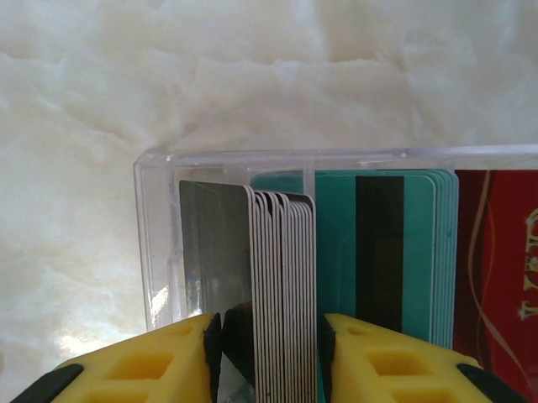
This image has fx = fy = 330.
### If the gripper was sweeping rightward in the camera view to line up with the red card at (496, 252) and stopped now, which describes its error, stopped short or overshot?
stopped short

### To tow the red card at (496, 252) toward the nearer side edge of the picture, do you pull it right?
yes

